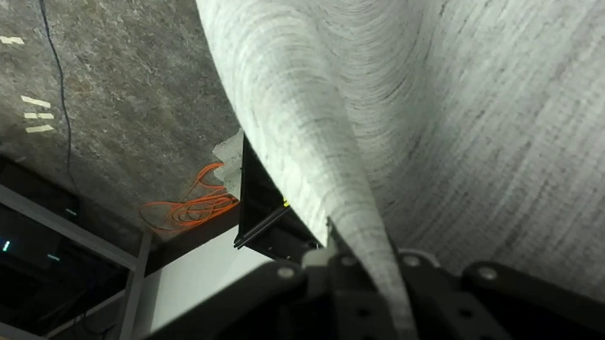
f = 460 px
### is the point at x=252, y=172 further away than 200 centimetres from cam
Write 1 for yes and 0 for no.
0

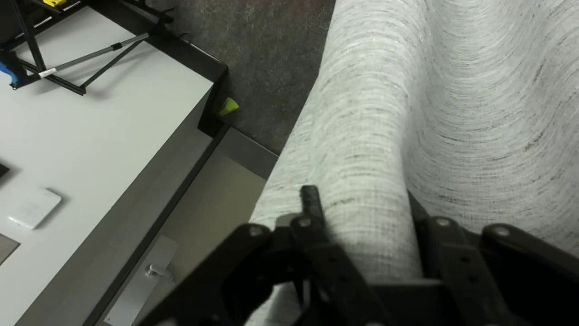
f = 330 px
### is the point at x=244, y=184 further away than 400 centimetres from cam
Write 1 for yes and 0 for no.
0

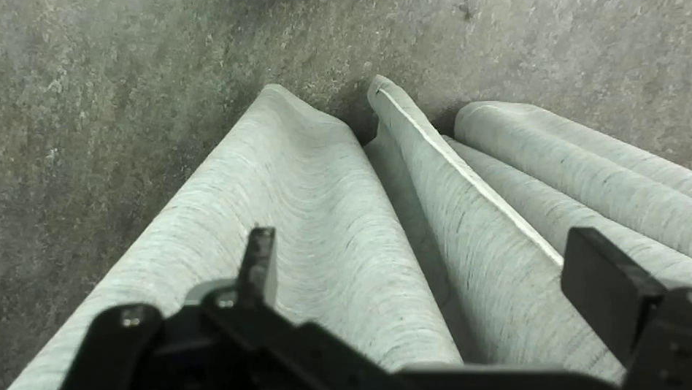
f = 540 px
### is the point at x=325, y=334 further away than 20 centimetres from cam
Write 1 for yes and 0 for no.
0

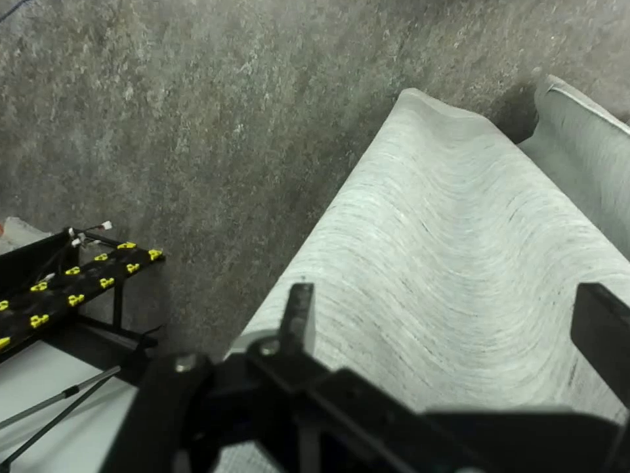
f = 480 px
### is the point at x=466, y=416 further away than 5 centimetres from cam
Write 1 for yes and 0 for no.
1

